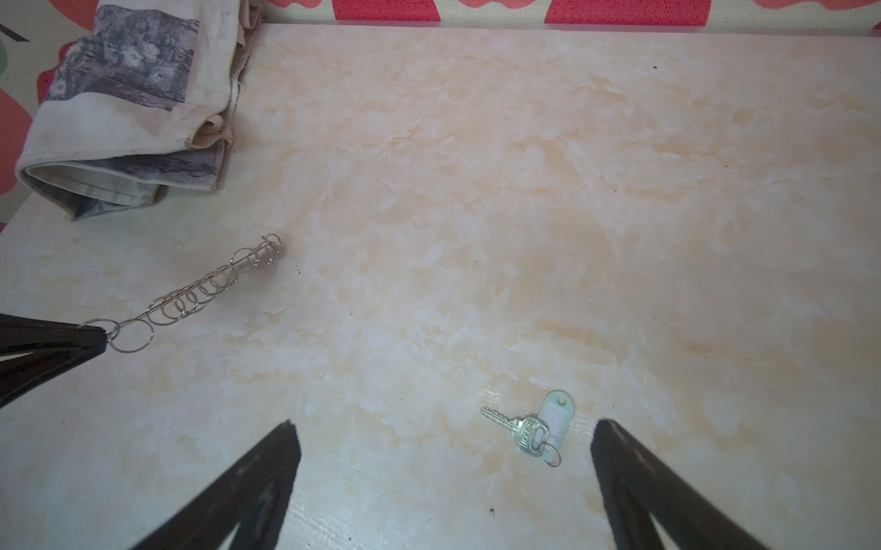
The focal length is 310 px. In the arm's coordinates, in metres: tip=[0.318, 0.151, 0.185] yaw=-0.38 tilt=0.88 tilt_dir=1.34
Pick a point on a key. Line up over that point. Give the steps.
Key: pixel (519, 429)
Where the gripper would land: (482, 419)
Offset right in the picture ≈ 0.028 m
Offset up in the picture ≈ -0.006 m
Picture right, in the arm's axes = (cos(yaw), sin(yaw)) = (cos(-0.38), sin(-0.38)) = (0.929, -0.371)
Picture up, in the arm's axes = (-sin(yaw), cos(yaw)) = (0.371, 0.929)
Move = offset right * picture right + offset up * picture up = 0.028 * (0.929, -0.371) + (-0.006) * (0.371, 0.929) = (0.024, -0.016) m
New position = tip + move = (0.318, 0.151) + (0.024, -0.016) = (0.342, 0.135) m
Distance to move = sqrt(0.024^2 + (-0.016)^2) = 0.029 m
Lined up to begin with (within 0.02 m)? 0.029 >= 0.02, so no
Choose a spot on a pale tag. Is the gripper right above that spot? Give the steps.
Pale tag: pixel (556, 418)
Where the gripper would land: (482, 419)
Offset right in the picture ≈ 0.057 m
Offset up in the picture ≈ 0.002 m
Picture right, in the arm's axes = (cos(yaw), sin(yaw)) = (cos(-0.38), sin(-0.38)) = (0.929, -0.371)
Picture up, in the arm's axes = (-sin(yaw), cos(yaw)) = (0.371, 0.929)
Move = offset right * picture right + offset up * picture up = 0.057 * (0.929, -0.371) + 0.002 * (0.371, 0.929) = (0.054, -0.019) m
New position = tip + move = (0.318, 0.151) + (0.054, -0.019) = (0.372, 0.132) m
Distance to move = sqrt(0.054^2 + (-0.019)^2) = 0.057 m
Lined up (within 0.02 m)? 0.057 >= 0.02, so no
